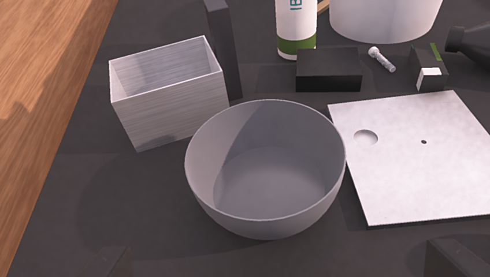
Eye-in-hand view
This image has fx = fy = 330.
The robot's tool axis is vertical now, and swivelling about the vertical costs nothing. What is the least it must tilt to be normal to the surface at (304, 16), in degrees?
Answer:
90°
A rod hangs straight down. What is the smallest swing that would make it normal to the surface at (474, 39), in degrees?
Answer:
60°
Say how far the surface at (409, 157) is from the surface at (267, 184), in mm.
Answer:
137 mm
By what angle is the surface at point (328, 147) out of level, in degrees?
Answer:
77°
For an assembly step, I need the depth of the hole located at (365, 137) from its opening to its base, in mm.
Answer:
4 mm
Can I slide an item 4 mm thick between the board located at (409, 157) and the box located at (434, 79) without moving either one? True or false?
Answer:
true
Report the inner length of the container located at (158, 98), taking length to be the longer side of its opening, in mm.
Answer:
110 mm
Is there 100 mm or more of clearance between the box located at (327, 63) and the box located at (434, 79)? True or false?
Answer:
false
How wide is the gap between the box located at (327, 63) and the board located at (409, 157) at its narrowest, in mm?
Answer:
25 mm
